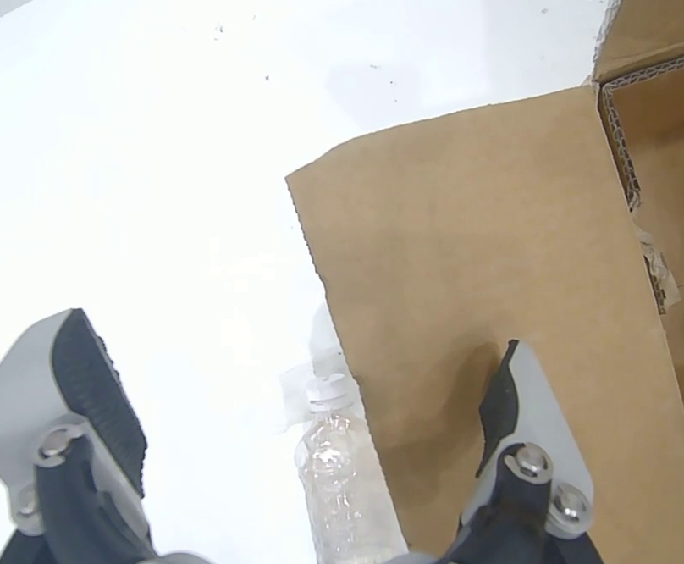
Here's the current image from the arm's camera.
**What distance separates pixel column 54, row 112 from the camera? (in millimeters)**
I'd estimate 325 mm.

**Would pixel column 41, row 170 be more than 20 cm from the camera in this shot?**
yes

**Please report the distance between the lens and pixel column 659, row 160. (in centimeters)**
Roughly 31.2 cm.

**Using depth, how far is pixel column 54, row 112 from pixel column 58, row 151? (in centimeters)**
3.3 cm

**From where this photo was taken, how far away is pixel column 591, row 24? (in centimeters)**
31.8 cm or so.

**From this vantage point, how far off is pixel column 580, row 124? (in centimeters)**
Approximately 15.1 cm.

